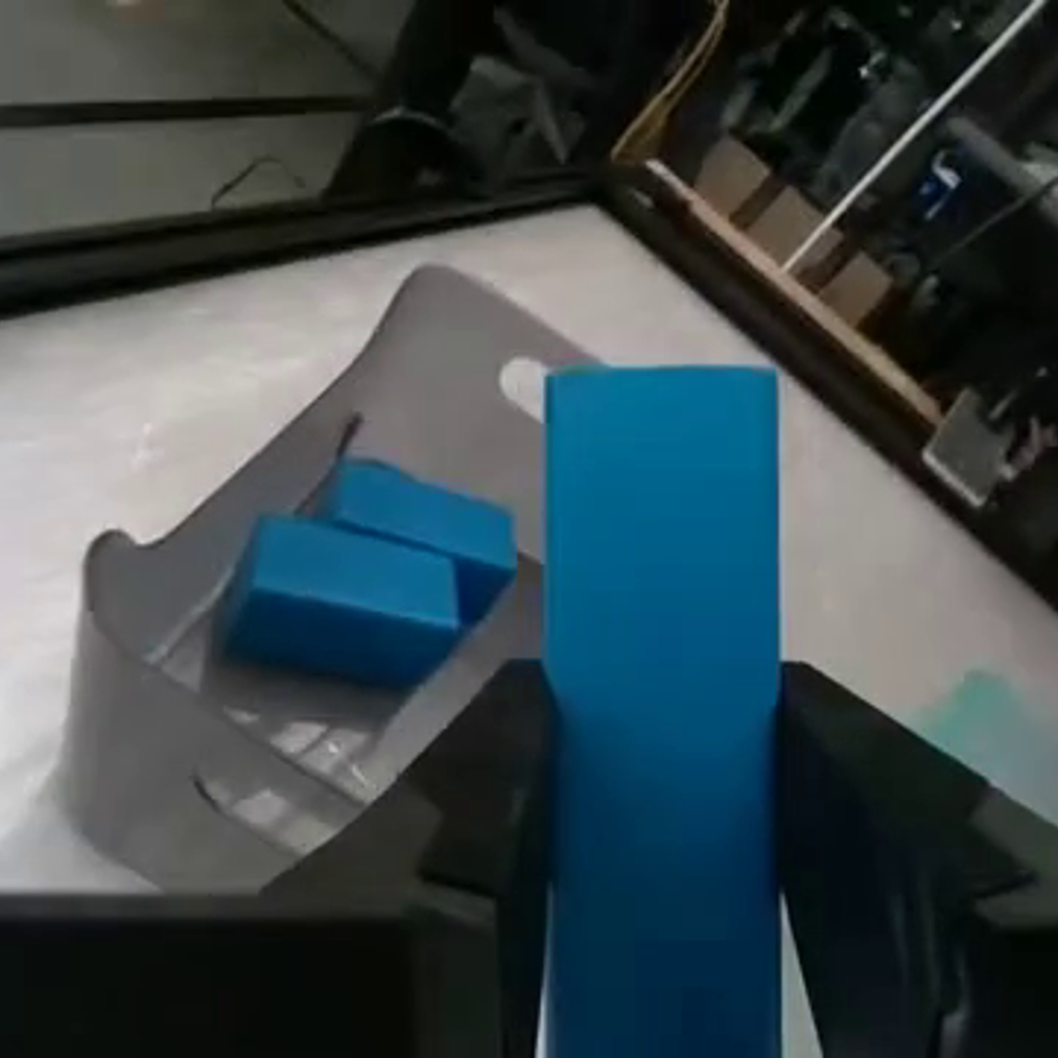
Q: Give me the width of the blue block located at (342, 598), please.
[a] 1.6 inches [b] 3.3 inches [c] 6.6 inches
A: [a]
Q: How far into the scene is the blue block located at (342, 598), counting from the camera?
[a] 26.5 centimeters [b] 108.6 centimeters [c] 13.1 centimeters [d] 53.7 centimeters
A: [a]
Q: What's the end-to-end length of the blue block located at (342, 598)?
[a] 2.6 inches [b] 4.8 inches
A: [a]
